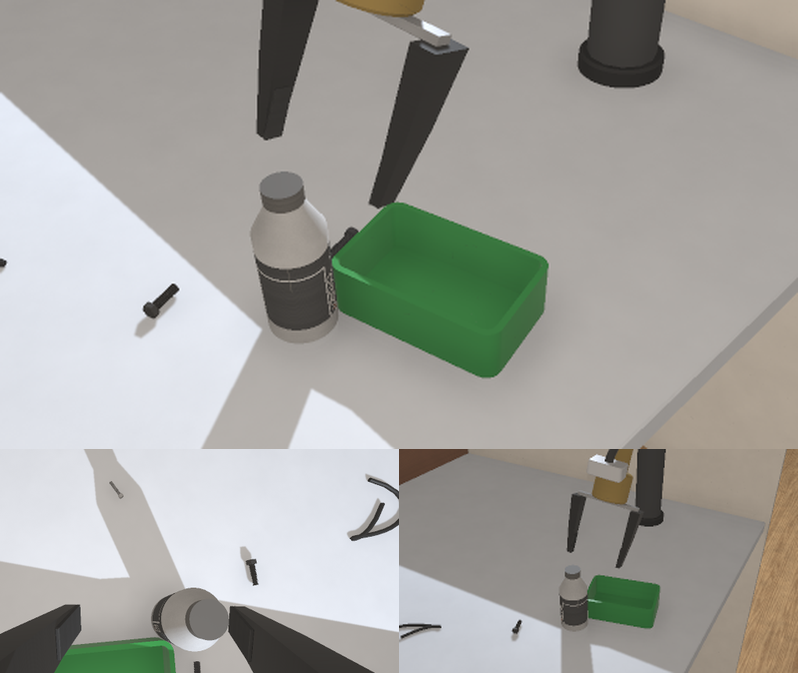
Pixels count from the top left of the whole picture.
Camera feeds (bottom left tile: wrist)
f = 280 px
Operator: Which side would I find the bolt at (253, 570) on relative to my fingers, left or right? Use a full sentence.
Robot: With the gripper as reference, the bolt at (253, 570) sits to the right.
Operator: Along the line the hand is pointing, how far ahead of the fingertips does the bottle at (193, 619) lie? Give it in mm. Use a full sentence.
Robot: Only counting the approach direction, the bottle at (193, 619) is forward of the fingertip plane by 35mm.
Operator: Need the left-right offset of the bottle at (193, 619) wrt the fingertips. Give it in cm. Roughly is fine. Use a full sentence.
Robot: The side offset from the fingertips to the bottle at (193, 619) works out to 3cm to the right.
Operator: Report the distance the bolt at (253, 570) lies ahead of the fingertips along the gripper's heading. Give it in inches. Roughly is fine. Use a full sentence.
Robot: Along where the gripper points, the separation between its tips and the bolt at (253, 570) is 7in.
